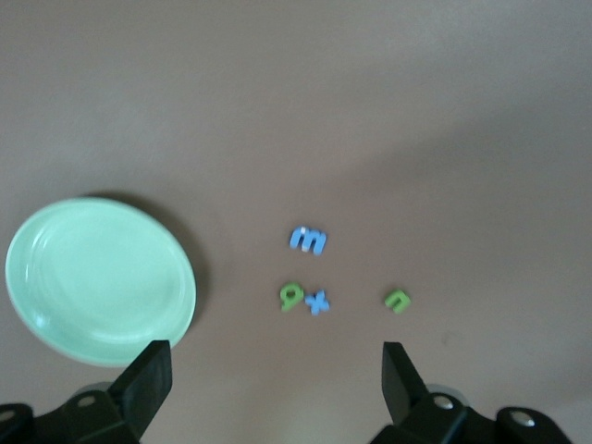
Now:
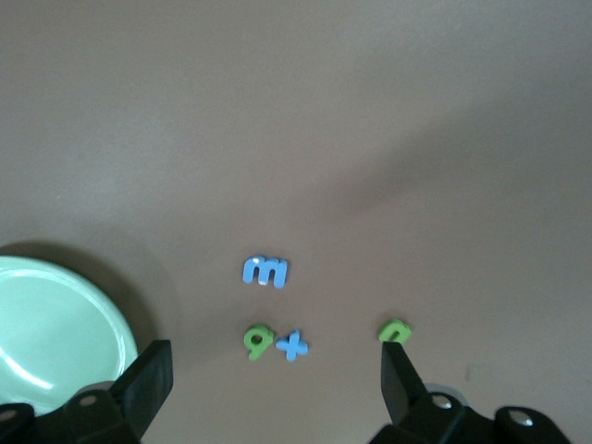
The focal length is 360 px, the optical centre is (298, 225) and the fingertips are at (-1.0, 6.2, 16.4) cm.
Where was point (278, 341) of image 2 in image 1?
[307, 298]
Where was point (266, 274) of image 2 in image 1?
[309, 243]
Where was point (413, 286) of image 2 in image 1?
[415, 263]
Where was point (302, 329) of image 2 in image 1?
[326, 290]
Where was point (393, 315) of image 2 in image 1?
[397, 286]
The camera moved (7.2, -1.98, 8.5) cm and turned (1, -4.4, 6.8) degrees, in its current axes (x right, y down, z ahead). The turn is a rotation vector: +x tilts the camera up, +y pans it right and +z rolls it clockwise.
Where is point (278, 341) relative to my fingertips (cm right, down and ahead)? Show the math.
Match in image 1: (307, 298)
Lens distortion: small
Corrected for the turn = (307, 298) rotated by (-1, 4.4, -6.8) degrees = (344, 302)
Shift in x = 344 - 278 = 66 px
Pixels from centre = 344 - 298 = 46 px
Depth = (focal length * move right - pixels from centre * move ahead) / shift = (360 * 7.2 - 46 * 8.5) / 66 = (2592 - 391) / 66 = 2201 / 66 = 33.3 cm
Right of the camera = (x - centre x) * depth / focal length = (278 - 298) * 33.3 / 360 = -1.9 cm
Down from the camera = (y - centre y) * depth / focal length = (341 - 225) * 33.3 / 360 = 10.7 cm
Offset = (right, down, depth) - fingertips = (-1.9, 10.7, 33.3) - (-1.0, 6.2, 16.4) = (-0.9, 4.5, 16.9) cm
If I closed now, would that point be between the fingertips? no
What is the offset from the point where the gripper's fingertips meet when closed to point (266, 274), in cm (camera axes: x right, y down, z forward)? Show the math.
Match in image 1: (309, 243)
Lens distortion: small
Corrected for the turn = (309, 243) rotated by (-1, 4.4, -6.8) degrees = (339, 246)
Shift in x = 339 - 266 = 73 px
Pixels from centre = 339 - 298 = 41 px
Depth = (focal length * move right - pixels from centre * move ahead) / shift = (360 * 7.2 - 41 * 8.5) / 73 = (2592 - 348.5) / 73 = 2243.5 / 73 = 30.7 cm
Right of the camera = (x - centre x) * depth / focal length = (266 - 298) * 30.7 / 360 = -2.7 cm
Down from the camera = (y - centre y) * depth / focal length = (274 - 225) * 30.7 / 360 = 4.2 cm
Offset = (right, down, depth) - fingertips = (-2.7, 4.2, 30.7) - (-1.0, 6.2, 16.4) = (-1.7, -2.0, 14.3) cm
If I closed now, would that point be between the fingertips? no
